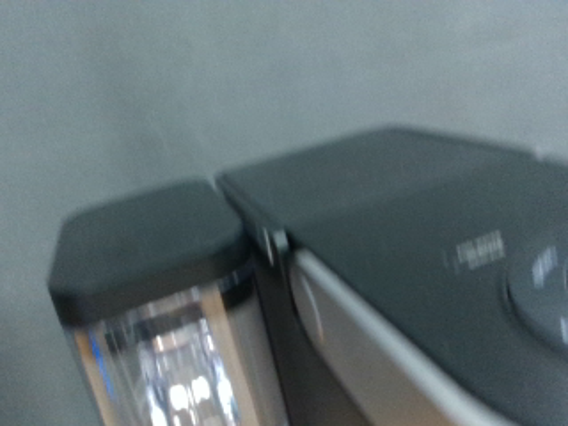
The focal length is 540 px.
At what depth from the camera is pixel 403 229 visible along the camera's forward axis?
181mm

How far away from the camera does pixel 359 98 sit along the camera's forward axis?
509mm

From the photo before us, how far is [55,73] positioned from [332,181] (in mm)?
266

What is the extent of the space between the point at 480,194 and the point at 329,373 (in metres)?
0.083

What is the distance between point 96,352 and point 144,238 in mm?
49

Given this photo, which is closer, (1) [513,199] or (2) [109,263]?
(1) [513,199]

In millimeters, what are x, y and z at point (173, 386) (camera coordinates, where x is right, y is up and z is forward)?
(-42, -61, 191)

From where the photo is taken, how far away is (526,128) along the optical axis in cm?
57.8

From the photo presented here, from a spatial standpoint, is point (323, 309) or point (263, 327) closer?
point (323, 309)

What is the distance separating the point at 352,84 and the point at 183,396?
14.89 inches

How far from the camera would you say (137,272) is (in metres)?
0.197

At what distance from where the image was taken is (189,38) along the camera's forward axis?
43.2 centimetres

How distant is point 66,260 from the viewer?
0.223 meters

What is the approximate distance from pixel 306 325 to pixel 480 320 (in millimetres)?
76

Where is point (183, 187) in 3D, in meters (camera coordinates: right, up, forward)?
(-0.059, 0.014, 0.296)

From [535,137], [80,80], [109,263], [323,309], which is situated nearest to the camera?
[323,309]

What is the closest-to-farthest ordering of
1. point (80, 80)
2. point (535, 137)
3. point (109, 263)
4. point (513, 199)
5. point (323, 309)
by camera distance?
point (323, 309) < point (513, 199) < point (109, 263) < point (80, 80) < point (535, 137)

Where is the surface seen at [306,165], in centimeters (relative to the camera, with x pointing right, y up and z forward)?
(0.7, 2.5, 28.8)

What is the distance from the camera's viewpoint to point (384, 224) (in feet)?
0.619

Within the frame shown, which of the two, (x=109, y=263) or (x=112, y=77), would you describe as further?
(x=112, y=77)

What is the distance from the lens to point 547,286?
129 millimetres

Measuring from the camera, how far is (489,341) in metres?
0.116

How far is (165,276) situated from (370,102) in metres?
0.360
